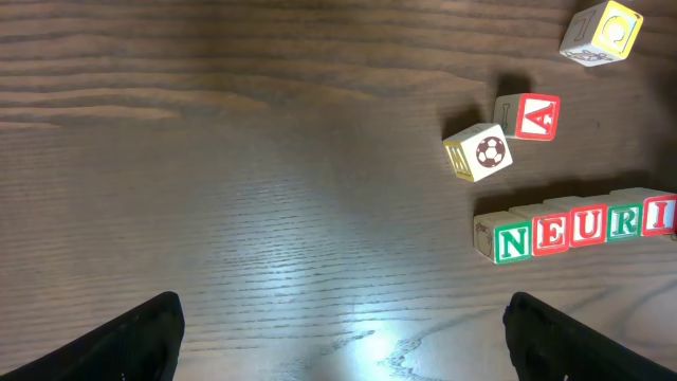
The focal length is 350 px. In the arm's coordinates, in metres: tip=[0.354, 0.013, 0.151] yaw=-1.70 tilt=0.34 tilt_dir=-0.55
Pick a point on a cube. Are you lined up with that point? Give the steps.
Cube: pixel (603, 31)
Spot straight below the gripper: (308, 205)
Error right in the picture ~ 0.195 m
Error up in the picture ~ 0.122 m
Picture right, in the arm's axes = (cos(yaw), sin(yaw)) = (cos(-1.70), sin(-1.70)) = (-0.129, -0.992)
Picture up, in the arm's axes = (-sin(yaw), cos(yaw)) = (0.992, -0.129)
Move = error right * picture right + error up * picture up = 0.195 * (-0.129, -0.992) + 0.122 * (0.992, -0.129) = (0.096, -0.209) m
Goal = tip + move = (0.354, 0.013) + (0.096, -0.209) = (0.450, -0.196) m
Distance to move = sqrt(0.096**2 + (-0.209)**2) = 0.230 m
Lined up (within 0.02 m)? 0.230 >= 0.02, so no
